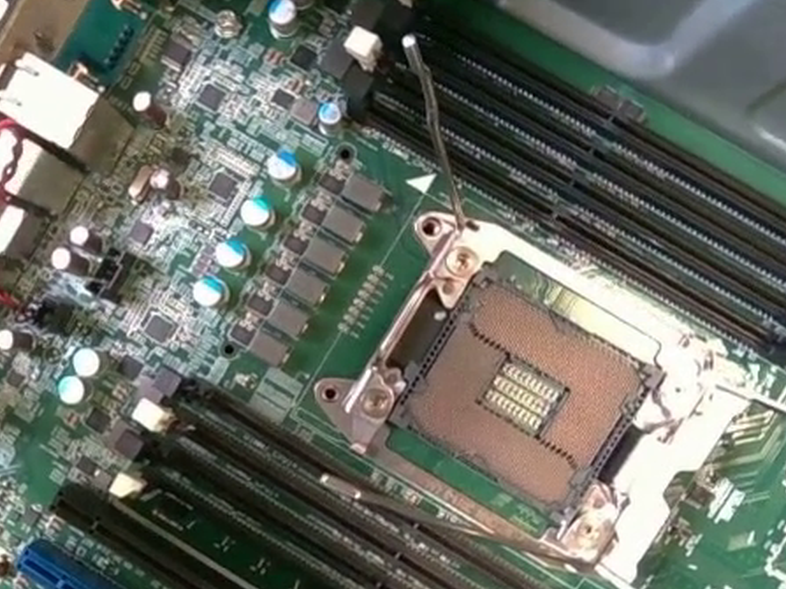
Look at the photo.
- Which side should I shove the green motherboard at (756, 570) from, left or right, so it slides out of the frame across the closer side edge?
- Left.
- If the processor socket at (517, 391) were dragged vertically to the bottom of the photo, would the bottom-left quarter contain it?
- No.
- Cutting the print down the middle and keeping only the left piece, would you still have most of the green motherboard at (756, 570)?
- No.
